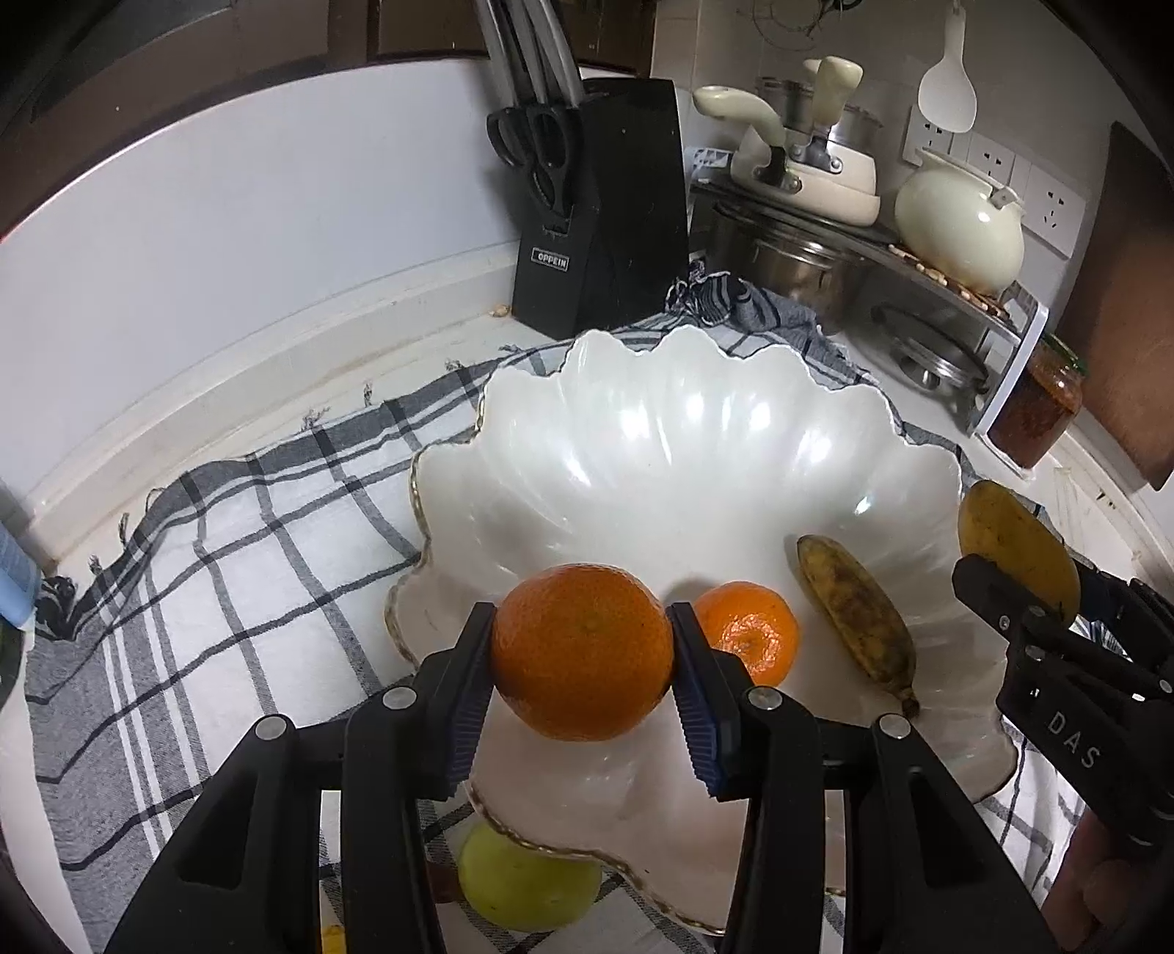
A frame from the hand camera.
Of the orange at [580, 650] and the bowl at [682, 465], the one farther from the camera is the bowl.
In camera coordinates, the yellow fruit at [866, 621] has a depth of 6.7 inches.
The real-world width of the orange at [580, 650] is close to 1.6 inches.
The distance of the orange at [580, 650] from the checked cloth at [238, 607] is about 8.2 inches.
